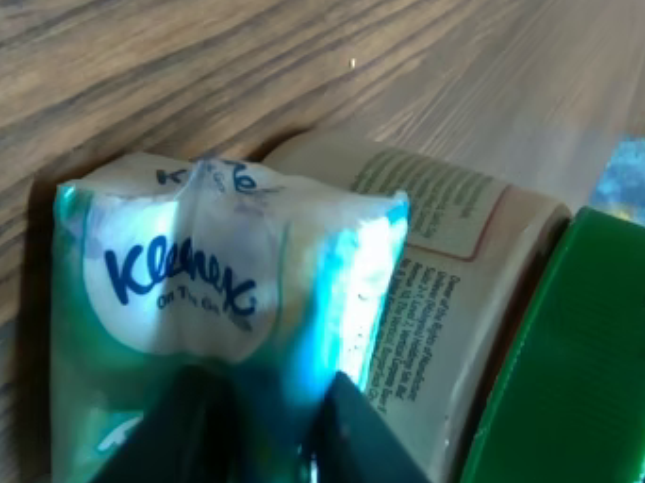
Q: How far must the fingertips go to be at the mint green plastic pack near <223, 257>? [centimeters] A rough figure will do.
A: 3 cm.
